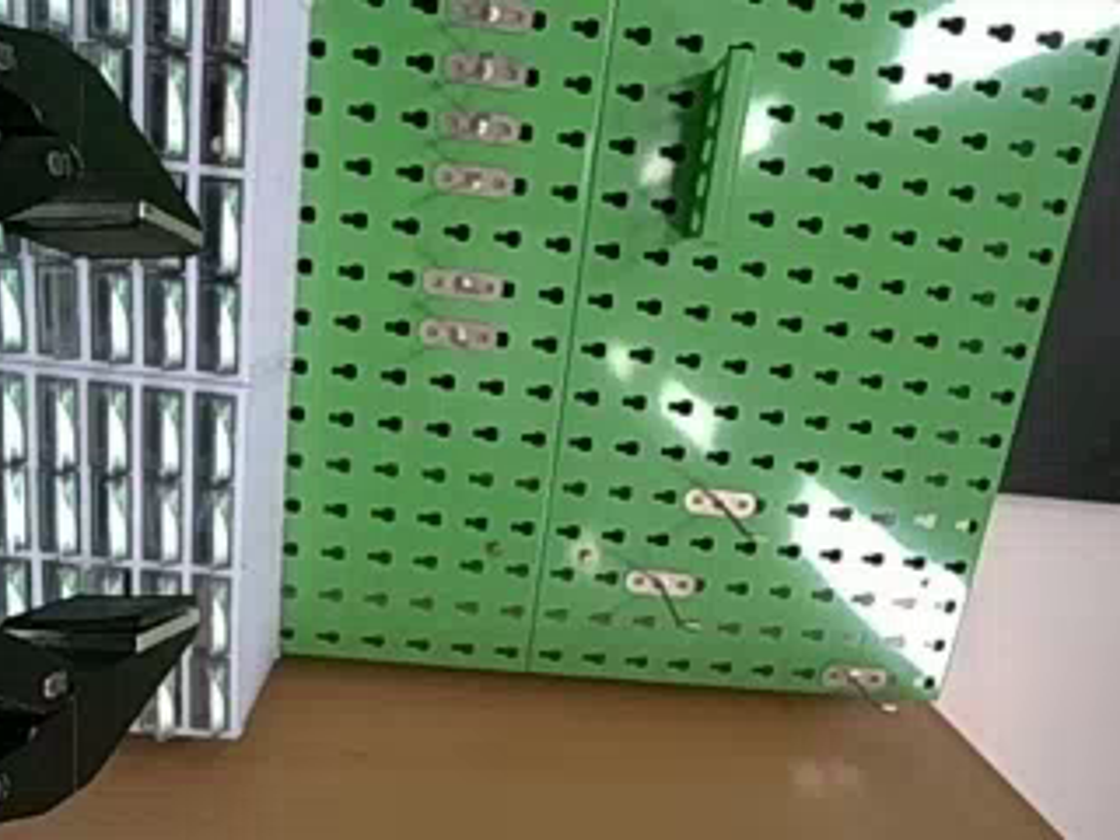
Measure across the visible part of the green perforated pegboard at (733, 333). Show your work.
True size: about 79.7 cm
Edges: (301, 310), (1035, 350)
Size in the image = sqrt((1035 - 301)^2 + (350 - 310)^2) = 735 px
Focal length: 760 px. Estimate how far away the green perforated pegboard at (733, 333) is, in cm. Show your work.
Distance from the camera = focal length * true size / size in the image = 760 * 79.7 / 735 = 82.4 cm
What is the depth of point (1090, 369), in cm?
95.4
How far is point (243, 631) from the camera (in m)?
0.709
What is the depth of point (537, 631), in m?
0.887
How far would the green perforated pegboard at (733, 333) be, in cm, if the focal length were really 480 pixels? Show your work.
Distance from the camera = focal length * true size / size in the image = 480 * 79.7 / 735 = 52.0 cm
